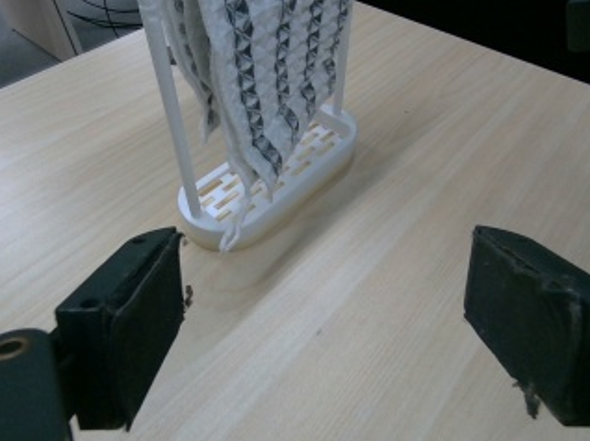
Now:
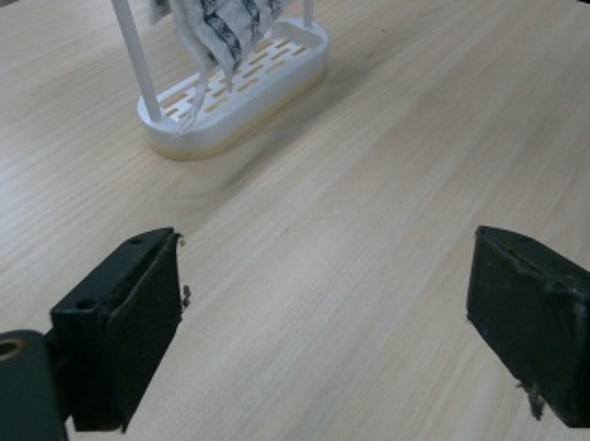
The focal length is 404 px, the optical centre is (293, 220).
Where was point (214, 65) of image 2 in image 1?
[257, 179]
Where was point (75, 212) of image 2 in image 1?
hidden
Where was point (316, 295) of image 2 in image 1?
[347, 403]
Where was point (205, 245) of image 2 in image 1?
[242, 345]
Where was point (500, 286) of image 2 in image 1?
on the gripper
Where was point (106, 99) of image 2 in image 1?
[144, 178]
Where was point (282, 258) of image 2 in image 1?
[315, 362]
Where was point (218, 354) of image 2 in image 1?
out of view
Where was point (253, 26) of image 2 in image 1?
[292, 137]
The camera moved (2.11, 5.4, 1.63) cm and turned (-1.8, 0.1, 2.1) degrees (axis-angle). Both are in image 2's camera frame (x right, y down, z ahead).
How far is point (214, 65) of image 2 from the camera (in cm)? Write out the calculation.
Match in image 1: (257, 179)
Lens distortion: small
Corrected for the turn = (257, 179) rotated by (1.8, -0.1, -2.1) degrees = (254, 167)
Shift in y = 167 − 65 = 102 px
Pixels from centre = 167 − 220 = -53 px
Depth = (focal length × move down − pixels from centre × move ahead) ÷ shift = (404 × 5.4 − (-53) × 1.63) ÷ 102 = (2181.6 − (-86.39)) ÷ 102 = 2267.99 ÷ 102 = 22.2 cm
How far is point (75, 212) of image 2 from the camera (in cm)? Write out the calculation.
Match in image 1: hidden, so can't triangulate
Depth by eye ≈ 24.2 cm
